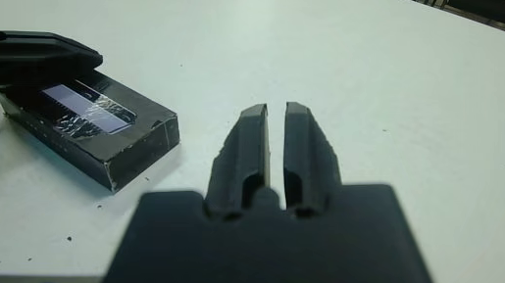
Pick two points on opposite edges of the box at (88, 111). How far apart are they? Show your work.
Physical size ≈ 5.9 cm
Endpoints: (60, 154), (111, 79)
Apparent size = √((111 − 60)² + (154 − 79)²) = 91 px
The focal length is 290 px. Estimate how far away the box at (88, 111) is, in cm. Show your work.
Distance = focal length × physical size ÷ apparent size = 290 × 5.9 ÷ 91 = 18.8 cm
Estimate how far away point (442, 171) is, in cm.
22.7
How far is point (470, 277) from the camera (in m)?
0.166
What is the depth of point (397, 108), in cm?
28.2
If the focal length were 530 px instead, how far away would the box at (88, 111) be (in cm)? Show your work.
Distance = focal length × physical size ÷ apparent size = 530 × 5.9 ÷ 91 = 34.4 cm
